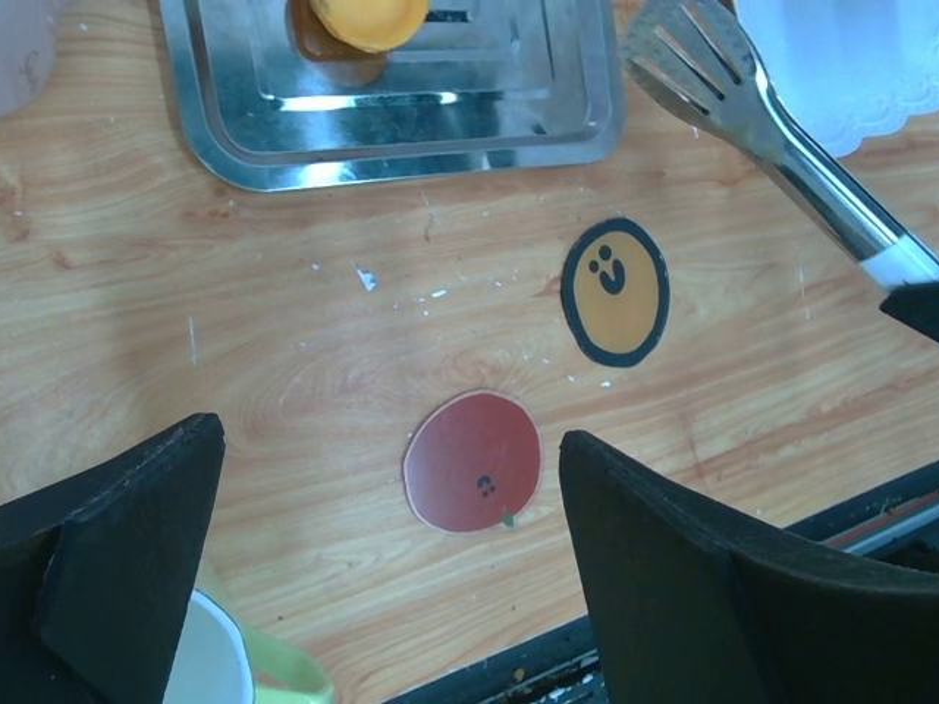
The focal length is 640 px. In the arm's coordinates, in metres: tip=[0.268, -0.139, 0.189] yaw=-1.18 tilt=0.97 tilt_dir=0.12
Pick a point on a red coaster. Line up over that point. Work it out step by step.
Red coaster: at (474, 451)
Going straight down, the gripper lands at: (264, 409)
Offset right in the picture ≈ 0.119 m
Offset up in the picture ≈ -0.023 m
Picture right, in the arm's axes = (cos(yaw), sin(yaw)) = (cos(-1.18), sin(-1.18)) = (0.381, -0.925)
Picture up, in the arm's axes = (-sin(yaw), cos(yaw)) = (0.925, 0.381)
Move = offset right × picture right + offset up × picture up = 0.119 × (0.381, -0.925) + (-0.023) × (0.925, 0.381) = (0.024, -0.119) m
Target = tip + move = (0.268, -0.139) + (0.024, -0.119) = (0.292, -0.258) m
Distance to move = √(0.024² + (-0.119)²) = 0.121 m
Lined up before the move (within 0.02 m)? 0.121 ≥ 0.02, so no
